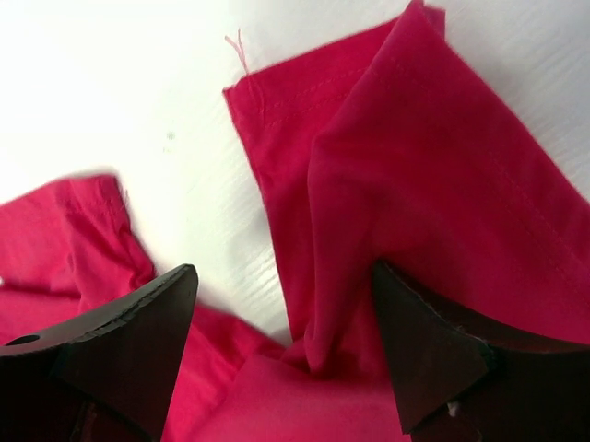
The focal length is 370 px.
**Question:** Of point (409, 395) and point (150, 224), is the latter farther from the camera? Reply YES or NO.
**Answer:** YES.

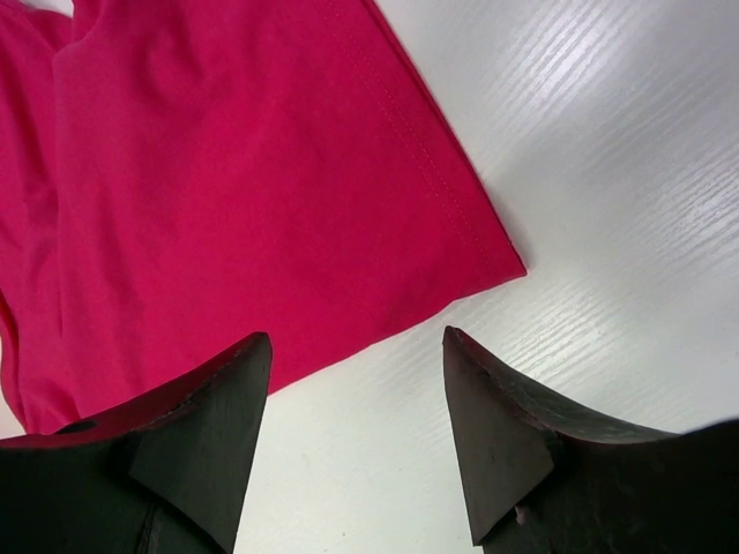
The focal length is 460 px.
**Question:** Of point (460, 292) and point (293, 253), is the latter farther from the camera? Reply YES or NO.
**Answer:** YES.

